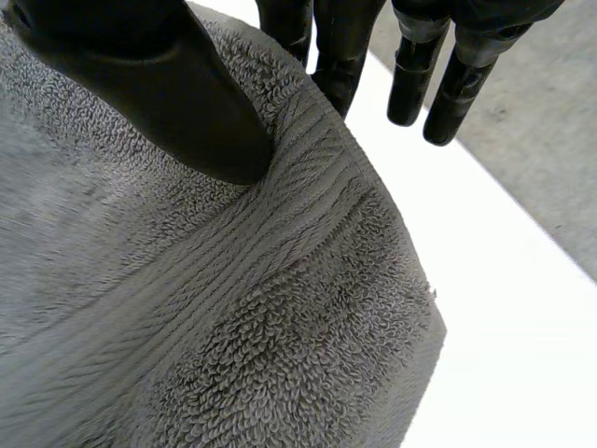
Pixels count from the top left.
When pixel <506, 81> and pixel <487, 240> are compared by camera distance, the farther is pixel <506, 81>.
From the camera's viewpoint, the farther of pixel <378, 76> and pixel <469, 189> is pixel <378, 76>.
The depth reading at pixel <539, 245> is 20.4 inches.
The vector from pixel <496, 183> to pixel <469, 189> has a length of 3.3 inches.
